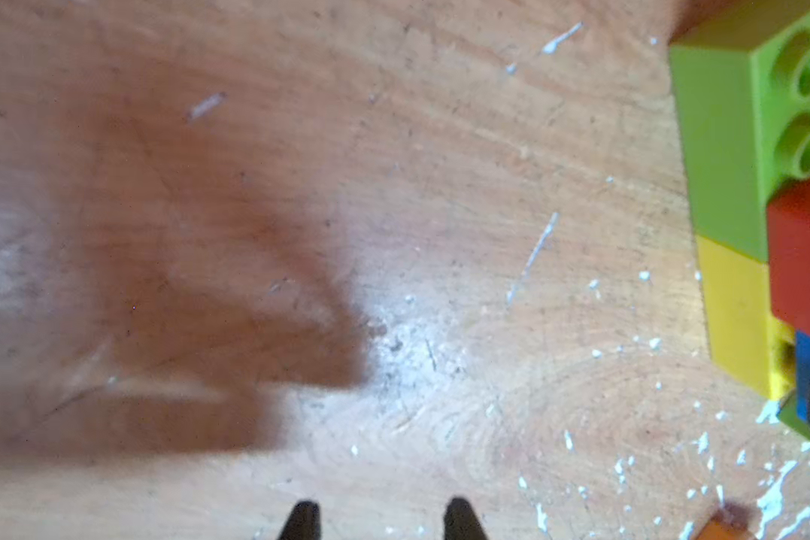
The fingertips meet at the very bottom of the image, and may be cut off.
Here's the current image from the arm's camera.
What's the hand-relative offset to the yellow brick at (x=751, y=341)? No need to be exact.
100 mm right, 4 mm up, 48 mm forward
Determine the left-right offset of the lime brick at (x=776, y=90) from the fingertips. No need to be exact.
77 mm right
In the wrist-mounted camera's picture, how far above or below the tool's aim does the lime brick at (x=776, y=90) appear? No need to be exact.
68 mm up
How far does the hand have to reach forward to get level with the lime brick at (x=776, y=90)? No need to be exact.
roughly 38 mm
